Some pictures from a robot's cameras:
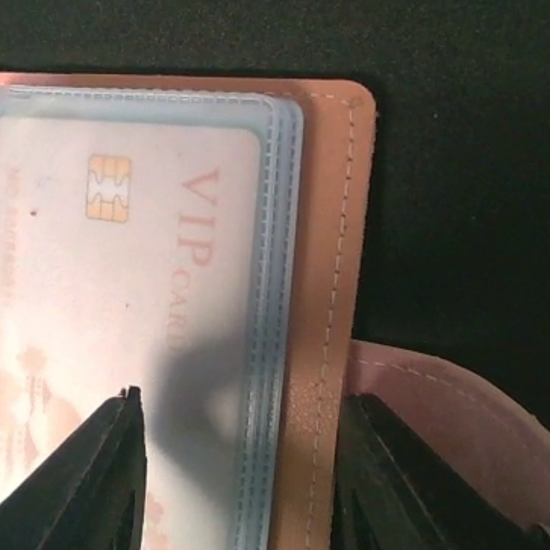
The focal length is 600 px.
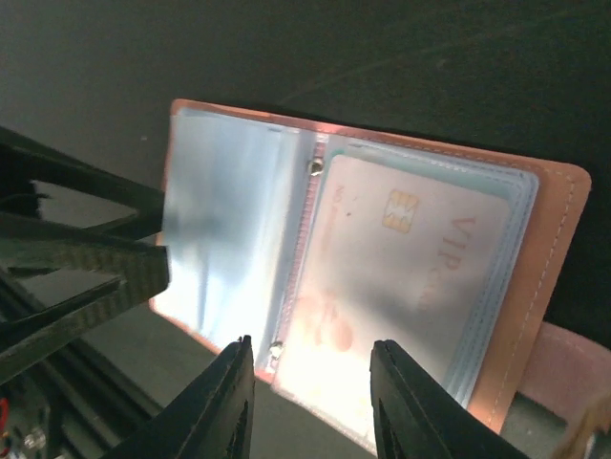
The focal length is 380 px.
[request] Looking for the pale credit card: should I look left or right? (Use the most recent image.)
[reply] right
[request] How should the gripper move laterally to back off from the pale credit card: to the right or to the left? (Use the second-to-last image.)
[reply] right
